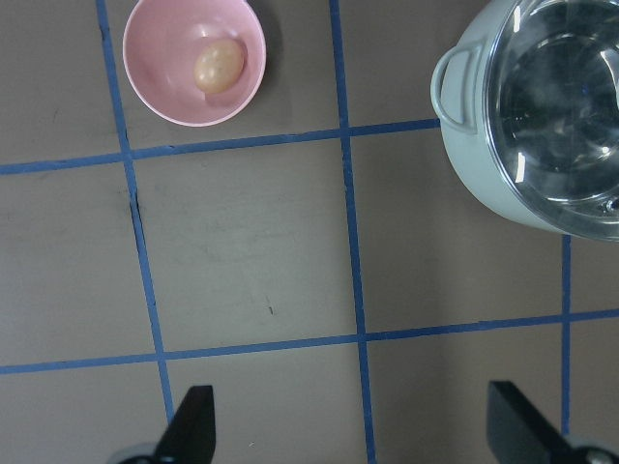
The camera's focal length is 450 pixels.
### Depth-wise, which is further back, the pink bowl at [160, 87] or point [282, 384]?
Point [282, 384]

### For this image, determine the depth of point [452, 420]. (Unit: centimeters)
Roughly 54.3 cm

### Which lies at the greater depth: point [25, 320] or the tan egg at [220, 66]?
Point [25, 320]

